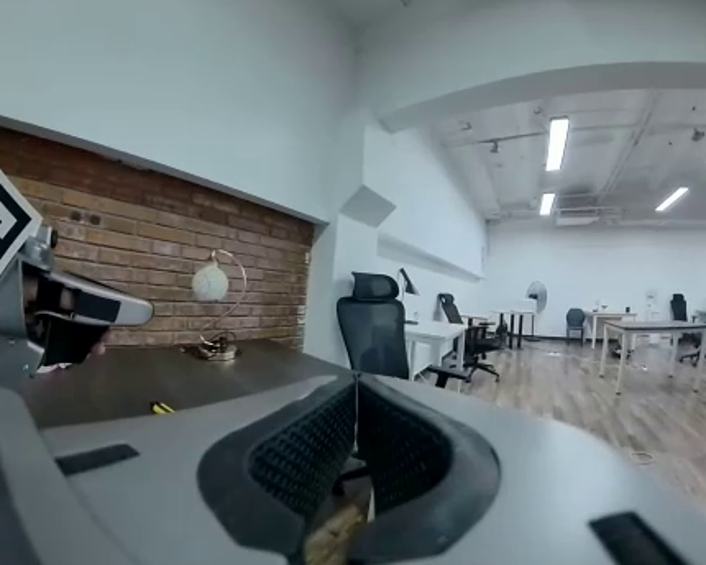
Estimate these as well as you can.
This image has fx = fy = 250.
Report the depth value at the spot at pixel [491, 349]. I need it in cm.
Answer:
About 281.0 centimeters
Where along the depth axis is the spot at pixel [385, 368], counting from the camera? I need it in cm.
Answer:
About 133.5 centimeters
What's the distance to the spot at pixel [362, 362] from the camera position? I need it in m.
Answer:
About 1.254 meters
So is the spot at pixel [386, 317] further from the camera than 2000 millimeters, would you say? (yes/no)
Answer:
No
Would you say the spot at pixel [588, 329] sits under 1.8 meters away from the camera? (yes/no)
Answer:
No
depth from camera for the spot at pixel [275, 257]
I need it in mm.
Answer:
About 1265 millimeters
